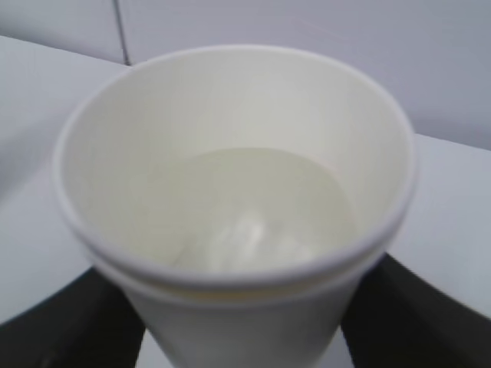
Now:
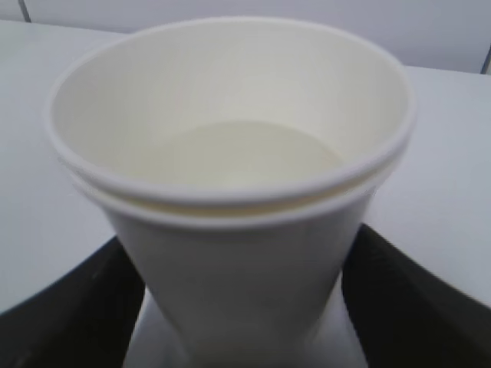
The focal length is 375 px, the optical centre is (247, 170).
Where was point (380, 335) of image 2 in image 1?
on the gripper
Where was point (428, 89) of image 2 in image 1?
out of view
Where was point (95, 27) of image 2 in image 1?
hidden
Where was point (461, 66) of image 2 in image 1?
out of view
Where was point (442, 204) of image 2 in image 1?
out of view
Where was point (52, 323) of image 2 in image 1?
on the gripper
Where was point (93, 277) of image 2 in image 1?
on the gripper
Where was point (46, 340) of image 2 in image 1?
on the gripper
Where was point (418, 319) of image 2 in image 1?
on the gripper
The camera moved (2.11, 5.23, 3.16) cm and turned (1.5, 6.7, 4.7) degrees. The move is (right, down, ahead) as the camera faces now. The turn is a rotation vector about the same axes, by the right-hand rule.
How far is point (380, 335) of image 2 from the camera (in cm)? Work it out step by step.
In image 1: it moves with the camera, so can't triangulate
Estimated depth ≈ 9.5 cm
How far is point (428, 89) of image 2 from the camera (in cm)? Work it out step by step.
In image 1: out of view, so can't triangulate
Estimated depth ≈ 25.0 cm
